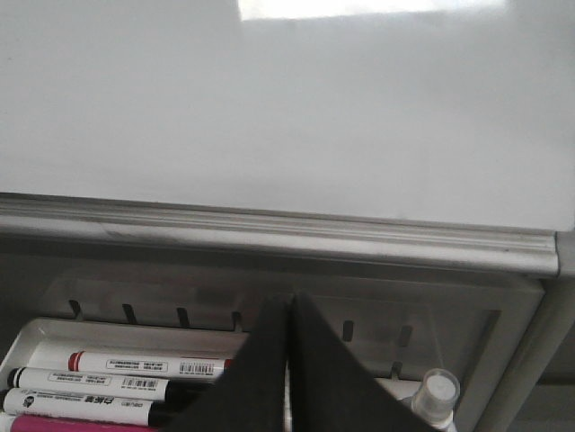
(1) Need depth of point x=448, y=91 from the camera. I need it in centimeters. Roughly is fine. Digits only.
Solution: 22
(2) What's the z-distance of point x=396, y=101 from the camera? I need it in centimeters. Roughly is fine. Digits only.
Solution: 22
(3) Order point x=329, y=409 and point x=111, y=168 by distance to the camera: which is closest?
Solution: point x=329, y=409
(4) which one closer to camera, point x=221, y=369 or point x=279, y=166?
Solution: point x=279, y=166
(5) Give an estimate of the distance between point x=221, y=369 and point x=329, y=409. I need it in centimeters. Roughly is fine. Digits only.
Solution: 27
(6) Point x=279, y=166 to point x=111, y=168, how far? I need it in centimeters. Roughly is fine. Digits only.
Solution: 8
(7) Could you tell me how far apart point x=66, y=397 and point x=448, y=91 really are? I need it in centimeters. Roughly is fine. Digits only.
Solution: 30
